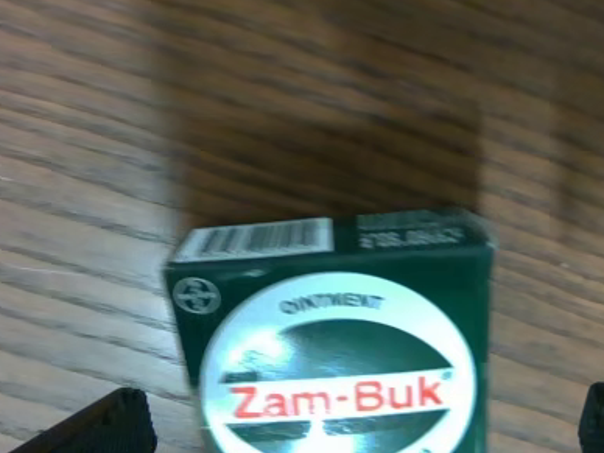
In the left-right direction, how far is the dark green Zam-Buk ointment box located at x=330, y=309 from the fingers? Give it in metres.
Answer:
0.003 m to the left
Tell me the distance from the viewpoint to the dark green Zam-Buk ointment box. Give it in metres.
Answer:
0.097 m
